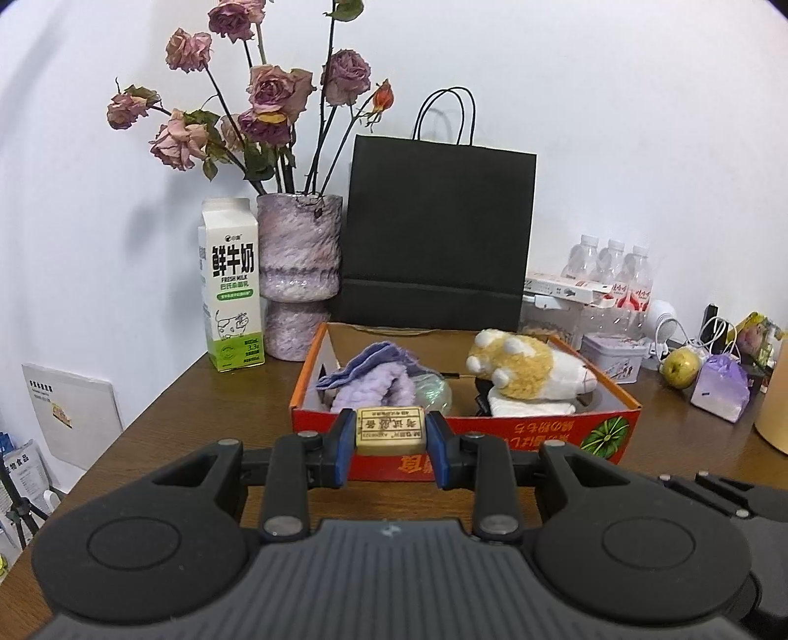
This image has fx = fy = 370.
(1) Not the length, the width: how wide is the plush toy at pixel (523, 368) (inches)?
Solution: Around 2.3 inches, I'd say.
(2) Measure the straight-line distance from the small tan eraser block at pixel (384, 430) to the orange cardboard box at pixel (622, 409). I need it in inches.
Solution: That's roughly 12.0 inches.
